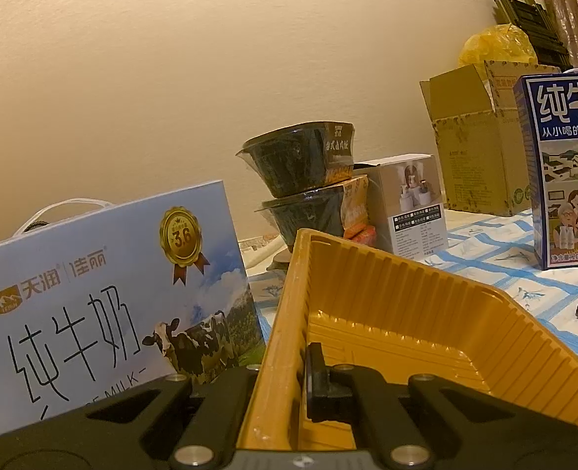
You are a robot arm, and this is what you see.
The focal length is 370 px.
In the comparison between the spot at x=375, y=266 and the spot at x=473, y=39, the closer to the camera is the spot at x=375, y=266.
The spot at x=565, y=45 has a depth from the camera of 1345 mm.
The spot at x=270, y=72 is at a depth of 1099 mm.
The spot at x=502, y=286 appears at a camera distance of 416 mm.
